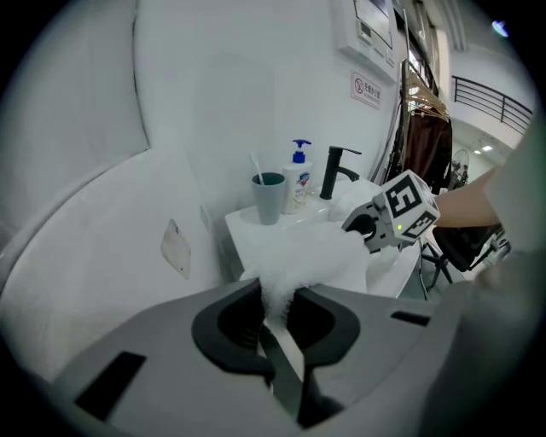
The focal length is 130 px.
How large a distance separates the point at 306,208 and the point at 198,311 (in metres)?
0.387

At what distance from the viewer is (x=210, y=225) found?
338 millimetres

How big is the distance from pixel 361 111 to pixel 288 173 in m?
0.505

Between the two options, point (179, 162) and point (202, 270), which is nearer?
point (202, 270)

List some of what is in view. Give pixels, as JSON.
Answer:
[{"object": "cloth", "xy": [306, 255]}]

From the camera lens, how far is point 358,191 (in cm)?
46.0

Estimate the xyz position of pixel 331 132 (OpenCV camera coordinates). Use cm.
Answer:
(23.1, -31.0, 40.6)

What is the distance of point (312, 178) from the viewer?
1.598 feet

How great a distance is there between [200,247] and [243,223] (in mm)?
154

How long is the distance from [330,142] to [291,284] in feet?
1.727

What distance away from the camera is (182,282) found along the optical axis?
109 millimetres

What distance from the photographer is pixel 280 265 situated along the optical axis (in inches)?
3.82

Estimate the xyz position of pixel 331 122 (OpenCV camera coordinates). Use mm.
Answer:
(225, -339, 382)

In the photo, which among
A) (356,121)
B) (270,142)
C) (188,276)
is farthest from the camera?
(356,121)

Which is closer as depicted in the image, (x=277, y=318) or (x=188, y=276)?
(x=277, y=318)

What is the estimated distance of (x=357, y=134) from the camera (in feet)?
1.493

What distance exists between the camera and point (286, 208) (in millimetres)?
361

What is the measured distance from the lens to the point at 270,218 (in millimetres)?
325
